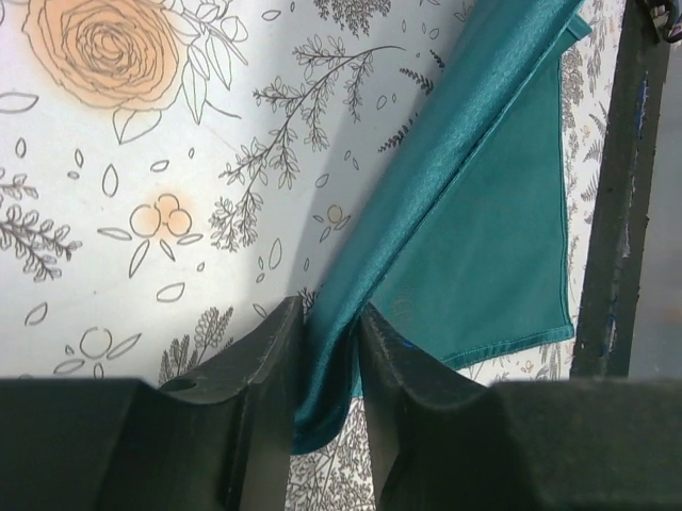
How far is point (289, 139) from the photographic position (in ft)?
0.508

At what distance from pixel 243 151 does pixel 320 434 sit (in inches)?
4.16

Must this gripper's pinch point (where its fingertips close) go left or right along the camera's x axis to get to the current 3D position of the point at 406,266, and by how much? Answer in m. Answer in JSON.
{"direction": "right", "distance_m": 0.035}

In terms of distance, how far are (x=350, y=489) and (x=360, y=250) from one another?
10.0cm

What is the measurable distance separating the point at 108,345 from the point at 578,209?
330 millimetres

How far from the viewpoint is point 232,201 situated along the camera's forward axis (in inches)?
5.52

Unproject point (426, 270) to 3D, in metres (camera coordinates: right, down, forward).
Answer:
(0.045, 0.006, 0.199)

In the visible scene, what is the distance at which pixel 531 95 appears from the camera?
0.877ft

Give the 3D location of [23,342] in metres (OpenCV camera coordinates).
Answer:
(-0.078, 0.021, 0.104)

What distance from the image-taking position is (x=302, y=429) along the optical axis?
0.149 meters

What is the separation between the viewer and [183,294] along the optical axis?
129mm

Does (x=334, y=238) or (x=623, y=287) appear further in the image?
(x=623, y=287)

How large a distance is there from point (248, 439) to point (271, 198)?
0.101 m

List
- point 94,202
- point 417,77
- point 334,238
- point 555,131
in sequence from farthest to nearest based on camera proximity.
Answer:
point 555,131 → point 417,77 → point 334,238 → point 94,202

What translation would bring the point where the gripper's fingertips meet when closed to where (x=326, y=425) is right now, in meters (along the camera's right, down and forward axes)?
(-0.001, 0.044, 0.005)

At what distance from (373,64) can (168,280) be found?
128 millimetres

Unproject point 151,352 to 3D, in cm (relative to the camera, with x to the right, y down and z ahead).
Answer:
(-5.4, 2.8, 12.3)

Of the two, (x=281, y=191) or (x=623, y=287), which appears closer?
(x=281, y=191)

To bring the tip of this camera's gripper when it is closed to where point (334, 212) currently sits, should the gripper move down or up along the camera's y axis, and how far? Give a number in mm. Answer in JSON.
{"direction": "up", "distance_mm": 37}

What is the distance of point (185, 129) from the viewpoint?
13.1 centimetres

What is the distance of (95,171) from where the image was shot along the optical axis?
11.5cm

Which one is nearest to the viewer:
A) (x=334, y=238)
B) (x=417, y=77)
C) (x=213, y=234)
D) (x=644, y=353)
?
(x=213, y=234)

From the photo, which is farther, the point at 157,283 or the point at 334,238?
the point at 334,238

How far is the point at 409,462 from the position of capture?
6.1cm

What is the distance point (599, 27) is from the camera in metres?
0.356

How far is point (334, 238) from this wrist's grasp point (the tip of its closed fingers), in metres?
0.032

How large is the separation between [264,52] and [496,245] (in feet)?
0.527
